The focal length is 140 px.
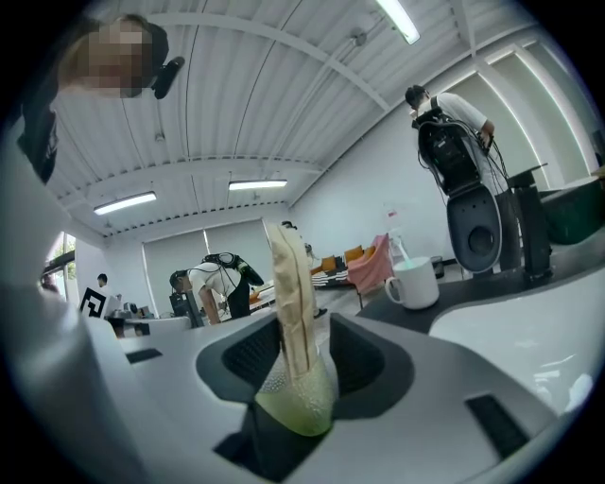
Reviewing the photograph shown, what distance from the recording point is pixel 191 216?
3062 millimetres

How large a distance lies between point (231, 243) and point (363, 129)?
4.002m

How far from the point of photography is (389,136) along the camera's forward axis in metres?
1.932

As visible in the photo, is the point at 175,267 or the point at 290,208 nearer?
the point at 175,267

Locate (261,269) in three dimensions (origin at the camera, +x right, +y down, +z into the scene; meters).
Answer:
(-1.224, 0.761, 3.864)

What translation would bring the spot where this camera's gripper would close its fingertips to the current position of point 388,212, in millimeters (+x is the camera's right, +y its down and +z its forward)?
(1347, -548, 1965)

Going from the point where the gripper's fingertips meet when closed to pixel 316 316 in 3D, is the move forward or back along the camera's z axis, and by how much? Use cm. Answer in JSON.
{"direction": "forward", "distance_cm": 196.1}

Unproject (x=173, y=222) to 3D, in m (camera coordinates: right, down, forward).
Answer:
(-3.293, -0.510, 2.791)

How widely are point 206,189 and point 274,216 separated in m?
2.162

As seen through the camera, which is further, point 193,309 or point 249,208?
point 249,208

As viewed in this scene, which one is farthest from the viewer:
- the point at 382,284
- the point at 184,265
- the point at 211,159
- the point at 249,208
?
the point at 249,208

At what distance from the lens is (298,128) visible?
1.915m

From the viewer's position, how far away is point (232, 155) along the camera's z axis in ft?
6.478

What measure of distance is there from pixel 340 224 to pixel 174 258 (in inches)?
164.90

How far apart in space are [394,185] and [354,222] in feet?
3.659

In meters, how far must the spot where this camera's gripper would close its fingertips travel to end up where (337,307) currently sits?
2.311

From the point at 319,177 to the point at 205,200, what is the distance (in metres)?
2.850

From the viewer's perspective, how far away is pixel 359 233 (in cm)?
296.2

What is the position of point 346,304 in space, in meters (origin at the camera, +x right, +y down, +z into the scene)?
(0.658, 0.982, 2.096)

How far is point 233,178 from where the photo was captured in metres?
2.566

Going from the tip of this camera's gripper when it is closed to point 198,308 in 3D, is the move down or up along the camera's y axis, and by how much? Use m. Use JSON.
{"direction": "down", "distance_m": 1.310}

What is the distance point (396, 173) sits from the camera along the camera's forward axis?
2.070m

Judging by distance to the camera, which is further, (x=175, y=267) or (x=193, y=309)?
(x=175, y=267)

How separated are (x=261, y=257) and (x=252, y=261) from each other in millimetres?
266

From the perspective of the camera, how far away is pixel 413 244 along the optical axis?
2121mm

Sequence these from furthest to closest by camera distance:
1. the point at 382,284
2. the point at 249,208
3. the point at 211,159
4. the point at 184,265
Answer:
the point at 249,208 > the point at 184,265 > the point at 382,284 > the point at 211,159

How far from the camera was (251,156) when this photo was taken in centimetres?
218.5
